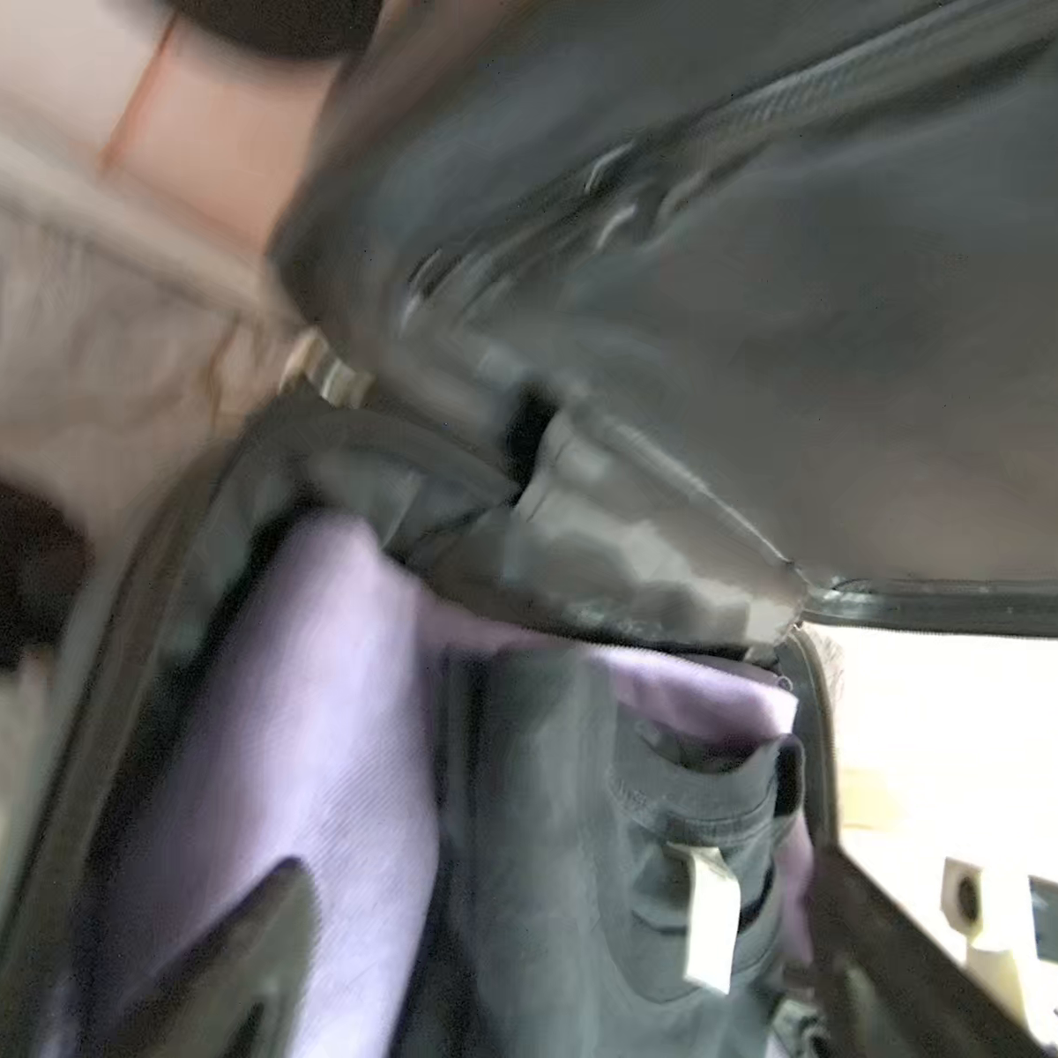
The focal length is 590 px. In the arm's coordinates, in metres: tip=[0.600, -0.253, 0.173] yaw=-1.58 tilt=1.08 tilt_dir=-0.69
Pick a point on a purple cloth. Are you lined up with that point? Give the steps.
Purple cloth: at (296, 773)
Spot straight below the gripper: (365, 852)
Offset right in the picture: about -0.020 m
Offset up in the picture: about 0.015 m
Picture right, in the arm's axes = (cos(yaw), sin(yaw)) = (cos(-1.58), sin(-1.58)) = (-0.009, -1.000)
Picture up, in the arm's axes = (-sin(yaw), cos(yaw)) = (1.000, -0.009)
Move = offset right * picture right + offset up * picture up = -0.020 * (-0.009, -1.000) + 0.015 * (1.000, -0.009) = (0.015, 0.020) m
Goal = tip + move = (0.600, -0.253) + (0.015, 0.020) = (0.615, -0.233) m
Distance to move = sqrt(0.015^2 + 0.020^2) = 0.025 m
Lined up (within 0.02 m)? 0.025 >= 0.02, so no
